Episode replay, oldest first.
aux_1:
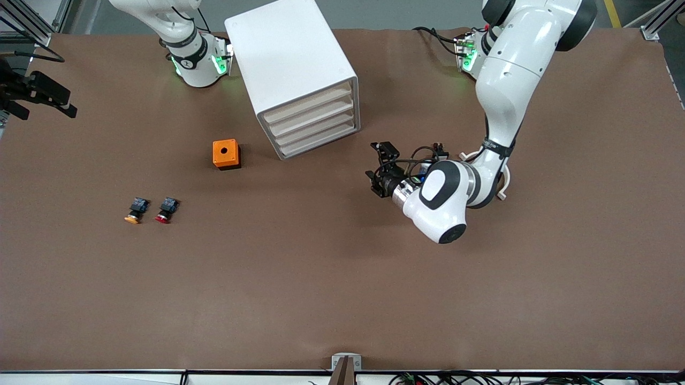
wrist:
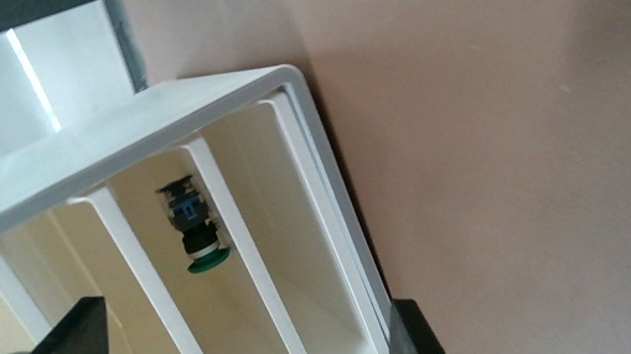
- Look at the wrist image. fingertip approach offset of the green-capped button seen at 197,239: 23.6 cm.
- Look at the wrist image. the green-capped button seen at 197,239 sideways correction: Left 5.8 cm.
